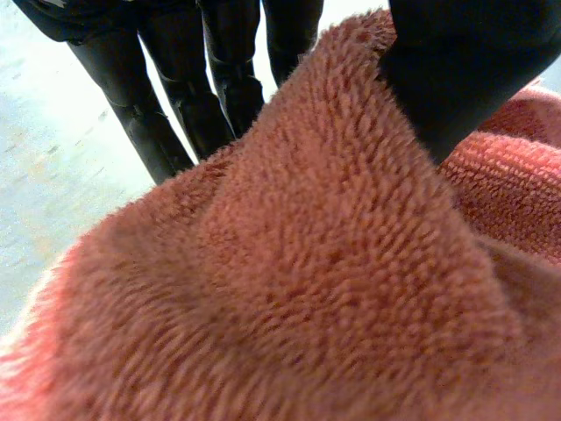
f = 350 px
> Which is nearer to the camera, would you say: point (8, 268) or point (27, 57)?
point (8, 268)
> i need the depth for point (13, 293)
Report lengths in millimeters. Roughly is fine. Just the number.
497
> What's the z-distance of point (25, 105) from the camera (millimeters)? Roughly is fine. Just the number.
592
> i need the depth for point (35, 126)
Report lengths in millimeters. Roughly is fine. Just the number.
583
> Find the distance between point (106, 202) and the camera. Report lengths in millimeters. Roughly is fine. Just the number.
568
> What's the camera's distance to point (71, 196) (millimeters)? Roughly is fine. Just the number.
558
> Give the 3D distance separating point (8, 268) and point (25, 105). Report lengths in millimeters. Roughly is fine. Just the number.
286
